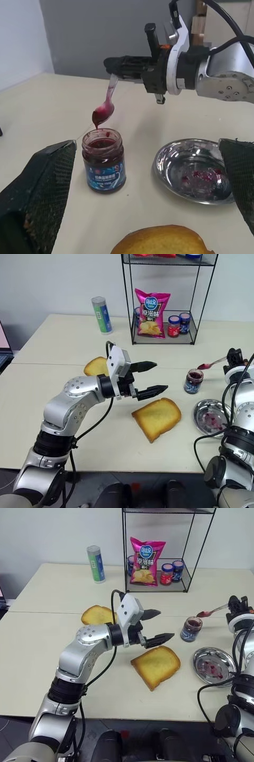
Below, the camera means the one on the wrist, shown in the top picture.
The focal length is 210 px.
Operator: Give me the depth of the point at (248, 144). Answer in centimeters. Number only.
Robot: 8.1
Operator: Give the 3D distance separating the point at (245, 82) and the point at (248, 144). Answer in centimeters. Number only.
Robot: 16.8
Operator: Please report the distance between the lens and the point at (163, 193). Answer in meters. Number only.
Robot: 0.285
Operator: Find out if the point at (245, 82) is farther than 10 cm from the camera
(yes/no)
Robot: Yes.
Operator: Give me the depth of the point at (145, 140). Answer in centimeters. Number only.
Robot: 39.6
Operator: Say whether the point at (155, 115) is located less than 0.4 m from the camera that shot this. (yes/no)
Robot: No.
